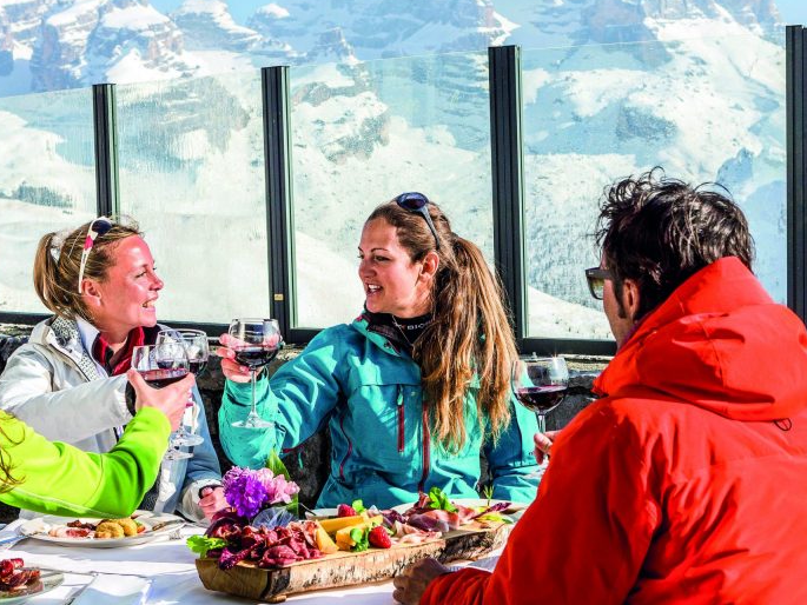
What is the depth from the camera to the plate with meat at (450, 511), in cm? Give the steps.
Edges: (383, 510), (520, 513)
Actual span across the view ≈ 29.6 cm
Apparent span = sqrt((520 - 383)^2 + (513 - 510)^2) = 137 px
Focal length ≈ 1140 px
Depth = focal length * actual span / apparent span = 1140 * 29.6 / 137 = 246.3 cm
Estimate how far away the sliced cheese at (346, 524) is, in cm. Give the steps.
Edges: (319, 523), (366, 520)
Actual span across the view ≈ 9.3 cm
Apparent span = sqrt((366 - 319)^2 + (523 - 520)^2) = 47 px
Depth = focal length * actual span / apparent span = 1140 * 9.3 / 47 = 225.6 cm
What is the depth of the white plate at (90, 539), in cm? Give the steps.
Edges: (21, 531), (185, 523)
Actual span across the view ≈ 36.7 cm
Apparent span = sqrt((185 - 21)^2 + (531 - 523)^2) = 164 px
Depth = focal length * actual span / apparent span = 1140 * 36.7 / 164 = 255.1 cm
